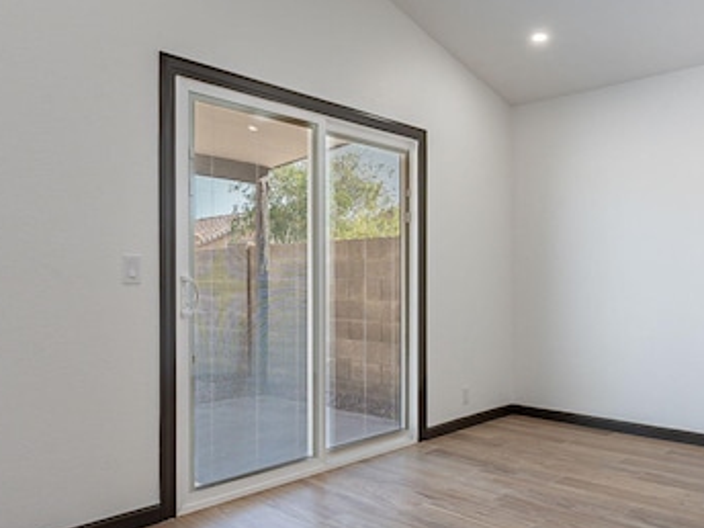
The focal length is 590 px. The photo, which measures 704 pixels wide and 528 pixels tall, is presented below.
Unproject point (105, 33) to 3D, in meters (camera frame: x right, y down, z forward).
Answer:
(-1.09, -1.01, 2.61)

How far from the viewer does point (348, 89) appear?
3.73m

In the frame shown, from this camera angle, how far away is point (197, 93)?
2.95 meters

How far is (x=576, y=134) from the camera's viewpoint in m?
4.79

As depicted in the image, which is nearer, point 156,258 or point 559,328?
point 156,258

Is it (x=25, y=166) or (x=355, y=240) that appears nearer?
(x=25, y=166)

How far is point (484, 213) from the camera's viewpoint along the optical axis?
4819 mm

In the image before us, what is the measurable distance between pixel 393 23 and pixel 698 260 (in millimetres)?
2649

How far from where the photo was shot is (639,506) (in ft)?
9.73

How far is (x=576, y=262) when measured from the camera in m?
4.76

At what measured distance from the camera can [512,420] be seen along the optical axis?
15.9ft

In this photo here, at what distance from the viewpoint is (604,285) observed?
460 centimetres

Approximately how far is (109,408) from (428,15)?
3.21 m

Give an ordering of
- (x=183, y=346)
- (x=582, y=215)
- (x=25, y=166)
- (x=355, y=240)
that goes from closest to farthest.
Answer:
(x=25, y=166) < (x=183, y=346) < (x=355, y=240) < (x=582, y=215)

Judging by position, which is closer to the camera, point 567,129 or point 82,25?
point 82,25

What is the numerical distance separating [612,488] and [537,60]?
294 centimetres

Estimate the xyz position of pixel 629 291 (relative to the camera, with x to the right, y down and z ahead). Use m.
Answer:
(2.06, 0.21, 4.48)

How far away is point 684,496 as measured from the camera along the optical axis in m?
3.13

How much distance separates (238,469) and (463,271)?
2329 mm

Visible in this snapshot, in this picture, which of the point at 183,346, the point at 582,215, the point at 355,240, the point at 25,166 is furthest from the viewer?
the point at 582,215

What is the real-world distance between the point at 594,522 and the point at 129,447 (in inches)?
85.6

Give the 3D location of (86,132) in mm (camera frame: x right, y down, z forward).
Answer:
(-1146, -568, 2533)

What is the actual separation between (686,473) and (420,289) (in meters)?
1.94
